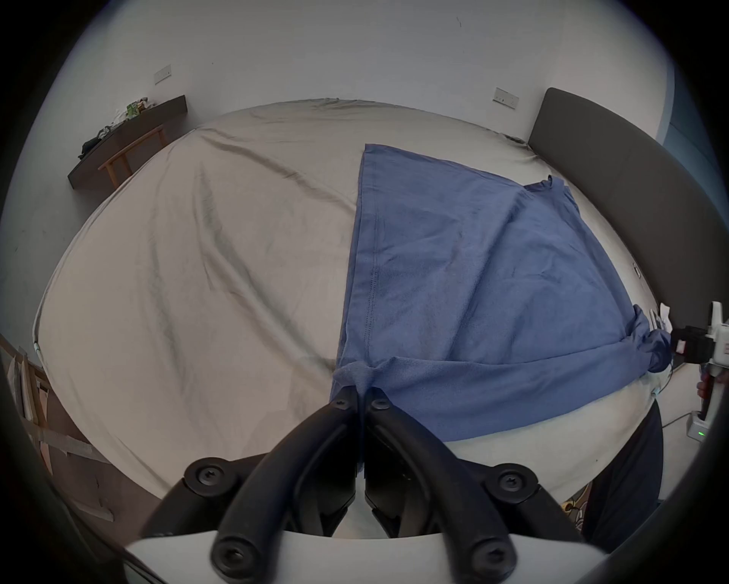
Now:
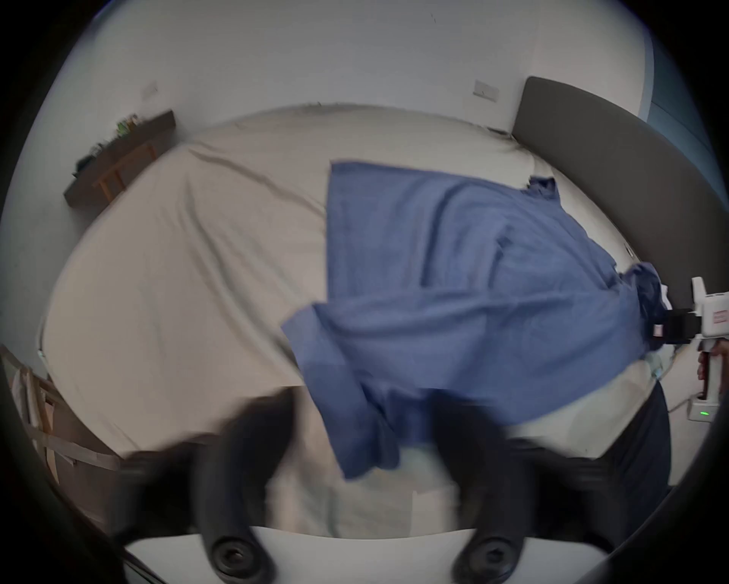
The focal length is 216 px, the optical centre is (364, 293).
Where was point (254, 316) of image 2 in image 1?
[286, 327]
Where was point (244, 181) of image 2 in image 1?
[266, 172]
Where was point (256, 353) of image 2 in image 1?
[291, 369]
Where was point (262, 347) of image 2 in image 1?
[297, 364]
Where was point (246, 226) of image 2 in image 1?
[271, 222]
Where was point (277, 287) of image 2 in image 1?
[312, 296]
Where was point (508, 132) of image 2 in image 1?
[525, 141]
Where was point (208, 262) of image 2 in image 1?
[229, 261]
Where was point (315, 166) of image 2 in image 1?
[342, 163]
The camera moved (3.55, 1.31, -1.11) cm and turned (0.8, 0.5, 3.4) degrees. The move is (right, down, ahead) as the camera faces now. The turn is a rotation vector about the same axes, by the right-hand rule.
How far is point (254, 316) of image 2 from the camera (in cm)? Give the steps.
Match in image 1: (286, 327)
Lens distortion: too large to triangulate
Depth ≈ 17.4 cm
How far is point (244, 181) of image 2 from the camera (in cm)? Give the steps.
Match in image 1: (266, 172)
Lens distortion: too large to triangulate
Depth ≈ 31.4 cm
